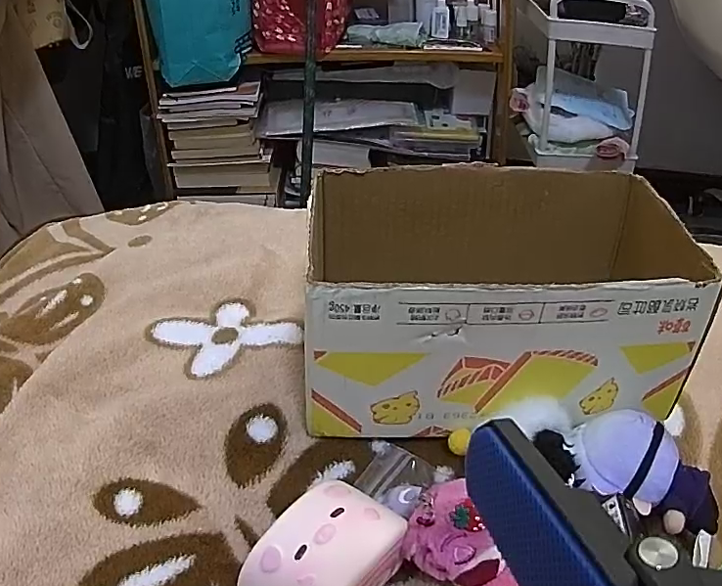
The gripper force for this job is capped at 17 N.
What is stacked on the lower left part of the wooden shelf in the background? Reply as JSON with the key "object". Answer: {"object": "books"}
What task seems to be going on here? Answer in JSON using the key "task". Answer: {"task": "probably putting the plush toys into the open box"}
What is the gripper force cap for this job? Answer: 17 N
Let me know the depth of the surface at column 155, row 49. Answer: Close to 99.8 cm.
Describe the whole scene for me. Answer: An open, empty-looking cardboard box sits on a tan and brown patterned blanket, with several plush toys in front of it. Part of a gripper with a blue pad reaches in from the lower right. Behind are a wooden shelf with stacked books and bags, and a white cart.
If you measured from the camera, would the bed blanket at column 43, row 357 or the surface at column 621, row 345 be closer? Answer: The surface at column 621, row 345 is nearer the lens.
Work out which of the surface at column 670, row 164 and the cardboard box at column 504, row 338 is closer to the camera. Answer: The nearer one is the cardboard box at column 504, row 338.
